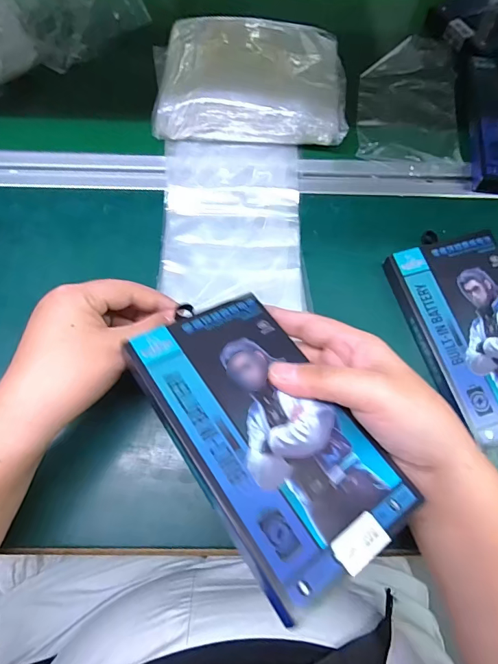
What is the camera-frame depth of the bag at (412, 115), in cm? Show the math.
Edges: (413, 35), (413, 175)
Physical span across the line of sight ≈ 14.5 cm
Span in the image = 175 − 35 = 140 px
Focal length ≈ 410 px
Distance = focal length × physical span ÷ span in the image = 410 × 14.5 ÷ 140 = 42.5 cm
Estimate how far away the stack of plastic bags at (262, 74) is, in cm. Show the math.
Edges: (161, 79), (345, 85)
Physical span across the line of sight ≈ 17.8 cm
Span in the image = √((345 − 161)² + (85 − 79)²) = 184 px
Distance = focal length × physical span ÷ span in the image = 410 × 17.8 ÷ 184 = 39.7 cm
